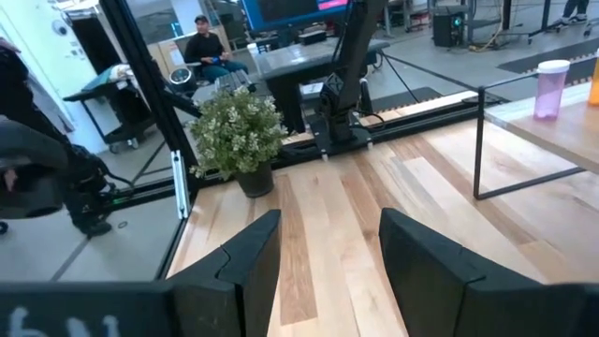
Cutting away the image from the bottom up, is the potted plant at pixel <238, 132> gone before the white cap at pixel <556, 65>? yes
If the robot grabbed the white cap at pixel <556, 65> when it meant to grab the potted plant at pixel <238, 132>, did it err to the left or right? right
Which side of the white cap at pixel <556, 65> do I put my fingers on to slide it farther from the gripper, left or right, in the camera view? left
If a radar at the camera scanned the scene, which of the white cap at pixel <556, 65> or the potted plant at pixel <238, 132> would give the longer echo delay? the potted plant
